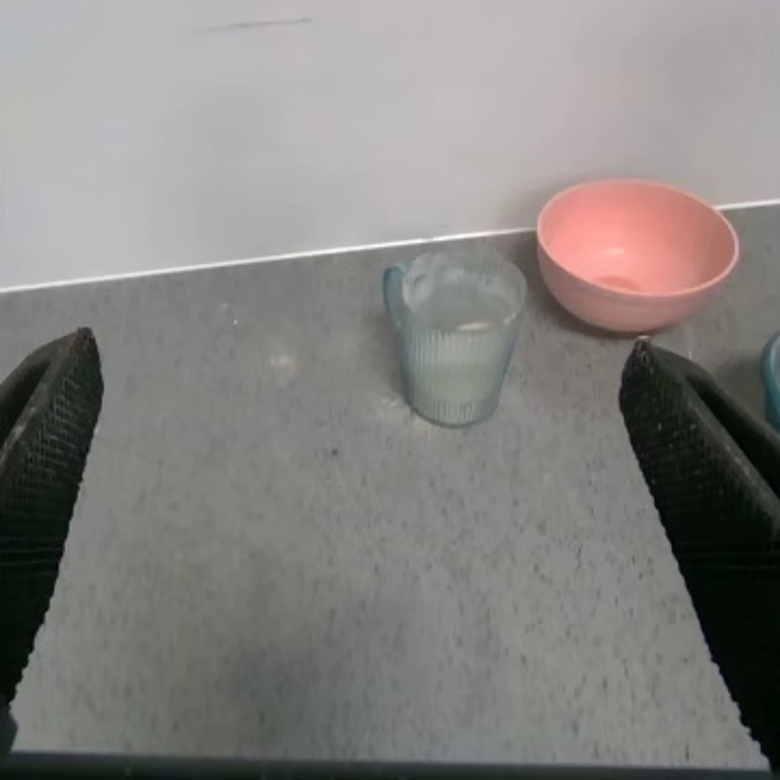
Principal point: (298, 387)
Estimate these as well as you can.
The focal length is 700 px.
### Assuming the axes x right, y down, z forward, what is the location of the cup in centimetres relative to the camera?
(10.2, -3.3, 45.2)

